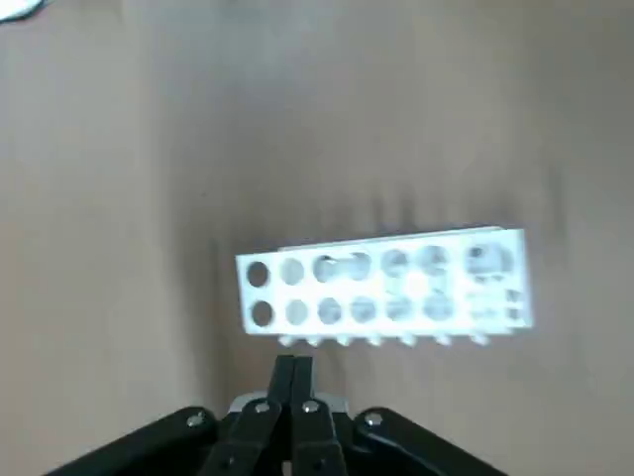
Lengthwise, the white perforated rack comes in at around 222 mm.
Measured across, the white perforated rack comes to 76 mm.
The depth of the white perforated rack is 277 mm.
